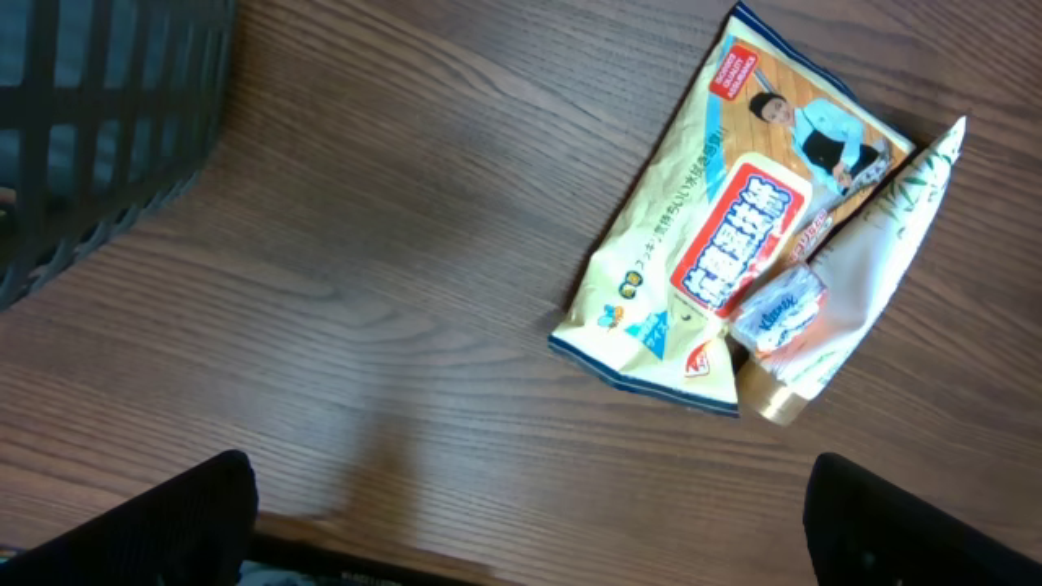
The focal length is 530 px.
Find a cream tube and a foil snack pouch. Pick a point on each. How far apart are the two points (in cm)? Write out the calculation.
Cream tube: at (863, 261), depth ~ 33.1 cm
Foil snack pouch: at (772, 161), depth ~ 32.2 cm
Difference in the image plane ~ 8.7 cm
Depth difference = 33.1 - 32.2 = 0.9 cm
Distance = sqrt(difference in the image plane**2 + depth difference**2) = sqrt(8.7**2 + 0.9**2) = 8.7 cm
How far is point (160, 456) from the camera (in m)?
0.36
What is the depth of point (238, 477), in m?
0.09
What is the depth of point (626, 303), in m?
0.34
